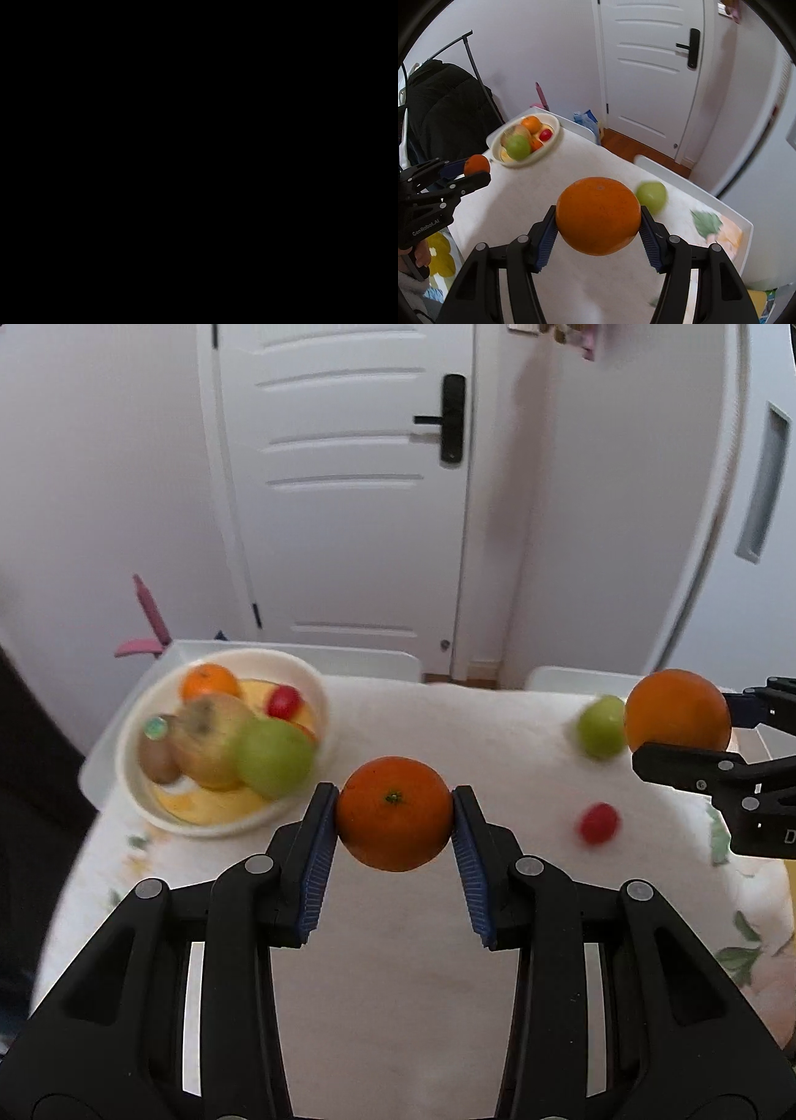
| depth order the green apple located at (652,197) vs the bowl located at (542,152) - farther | bowl |
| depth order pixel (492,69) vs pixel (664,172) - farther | pixel (492,69) |
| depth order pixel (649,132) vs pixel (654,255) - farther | pixel (649,132) |
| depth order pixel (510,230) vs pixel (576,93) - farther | pixel (576,93) |
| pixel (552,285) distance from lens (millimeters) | 167 |
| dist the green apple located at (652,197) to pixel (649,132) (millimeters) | 1178 |
